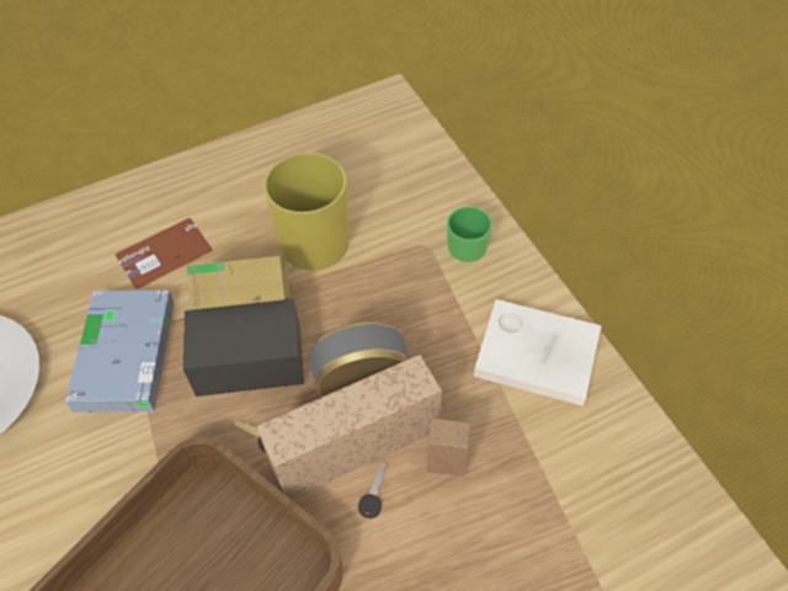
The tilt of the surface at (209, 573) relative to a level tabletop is 0°.
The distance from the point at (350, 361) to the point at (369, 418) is 0.052 metres.
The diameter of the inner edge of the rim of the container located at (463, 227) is 0.040 metres.
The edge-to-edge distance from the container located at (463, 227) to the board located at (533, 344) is 0.058 metres.
